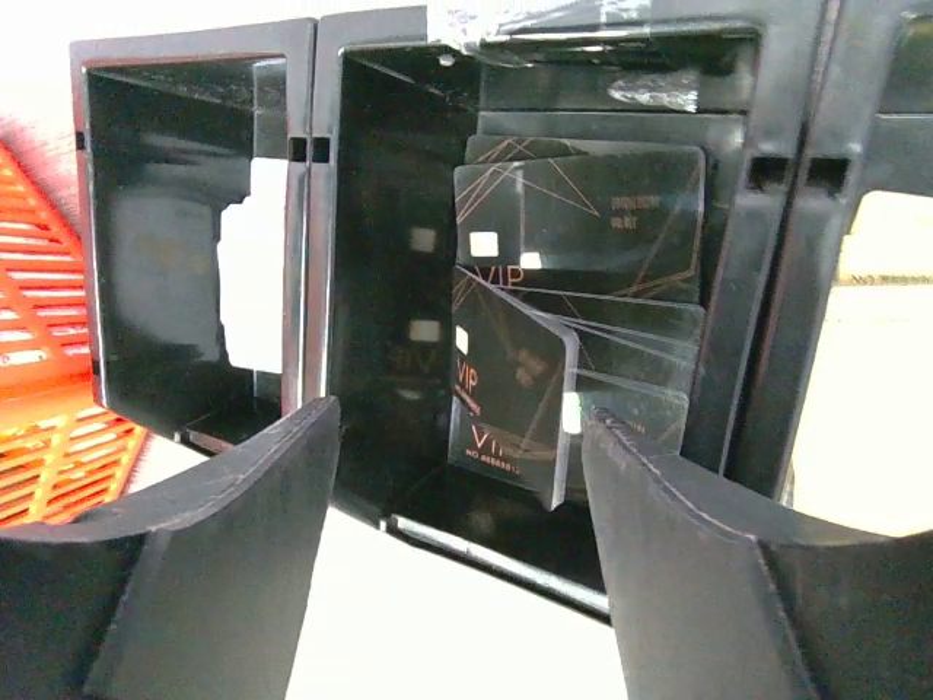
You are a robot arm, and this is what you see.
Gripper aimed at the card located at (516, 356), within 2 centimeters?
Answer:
No
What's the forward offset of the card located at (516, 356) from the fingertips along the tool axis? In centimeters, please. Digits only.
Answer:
5.4
